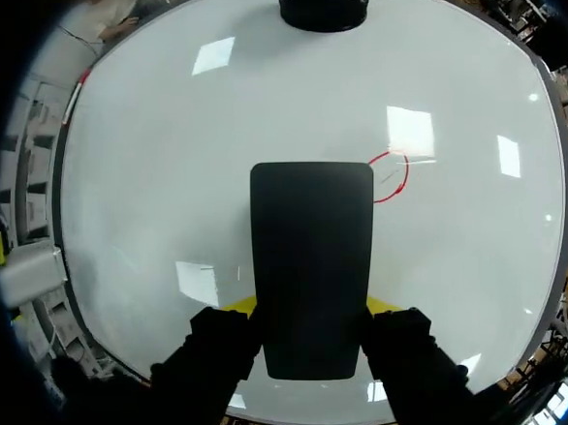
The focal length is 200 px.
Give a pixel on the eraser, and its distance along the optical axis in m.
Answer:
[312, 268], 0.081 m

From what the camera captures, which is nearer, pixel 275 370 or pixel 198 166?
pixel 275 370

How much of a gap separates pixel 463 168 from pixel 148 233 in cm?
28.1

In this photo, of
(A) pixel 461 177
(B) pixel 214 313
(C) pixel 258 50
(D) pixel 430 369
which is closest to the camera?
(D) pixel 430 369

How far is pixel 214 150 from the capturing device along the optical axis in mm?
145

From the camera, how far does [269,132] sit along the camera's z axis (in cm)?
13.7

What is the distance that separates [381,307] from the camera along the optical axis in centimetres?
8.2

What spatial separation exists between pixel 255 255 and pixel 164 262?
13.0cm

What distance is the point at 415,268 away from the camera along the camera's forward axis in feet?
0.411

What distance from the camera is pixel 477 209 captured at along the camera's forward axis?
111 millimetres

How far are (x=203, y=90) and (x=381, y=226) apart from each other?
181mm

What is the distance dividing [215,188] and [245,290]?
0.082 meters

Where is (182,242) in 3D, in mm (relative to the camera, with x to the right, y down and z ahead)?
(-86, 24, 156)

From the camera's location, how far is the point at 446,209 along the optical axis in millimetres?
118

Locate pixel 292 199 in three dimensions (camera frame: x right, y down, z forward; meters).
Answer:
(0.003, -0.005, 0.080)

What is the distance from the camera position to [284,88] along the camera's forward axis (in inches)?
5.23

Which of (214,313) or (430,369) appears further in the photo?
(214,313)

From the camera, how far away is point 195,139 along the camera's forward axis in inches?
5.82

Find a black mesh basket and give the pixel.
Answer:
(323,5)
